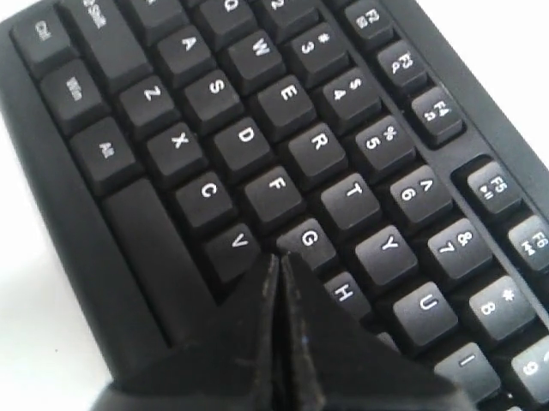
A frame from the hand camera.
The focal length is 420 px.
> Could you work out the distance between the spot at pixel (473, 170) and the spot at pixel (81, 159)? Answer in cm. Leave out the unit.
12.3
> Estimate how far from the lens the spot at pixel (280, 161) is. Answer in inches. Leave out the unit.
5.3
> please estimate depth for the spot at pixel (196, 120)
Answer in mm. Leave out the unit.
136
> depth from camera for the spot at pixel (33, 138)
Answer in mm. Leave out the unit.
143
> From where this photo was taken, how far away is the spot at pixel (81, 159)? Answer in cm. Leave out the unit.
13.7
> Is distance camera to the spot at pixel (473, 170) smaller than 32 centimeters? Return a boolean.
True
